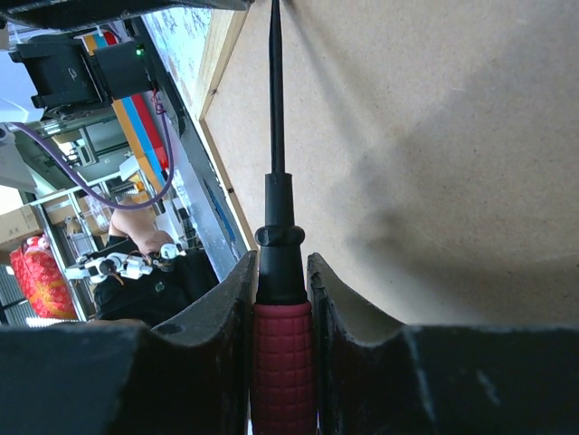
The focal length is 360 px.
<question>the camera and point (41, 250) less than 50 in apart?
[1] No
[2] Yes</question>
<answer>1</answer>
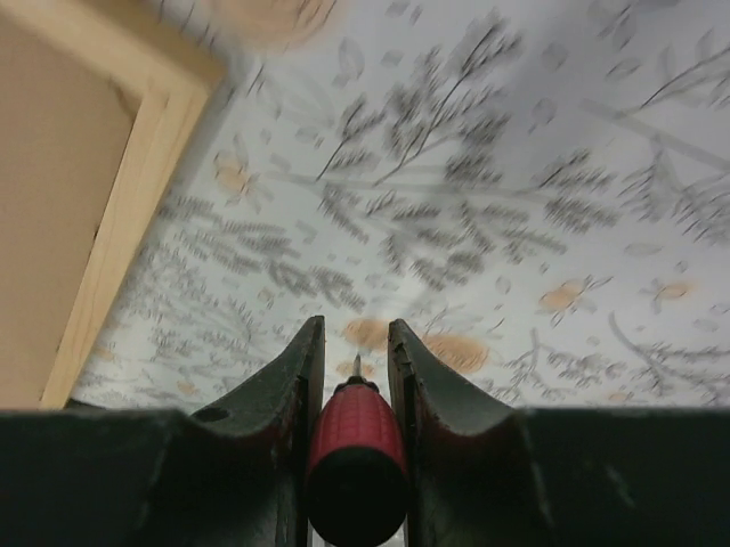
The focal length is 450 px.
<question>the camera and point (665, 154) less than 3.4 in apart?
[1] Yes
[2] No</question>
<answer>2</answer>
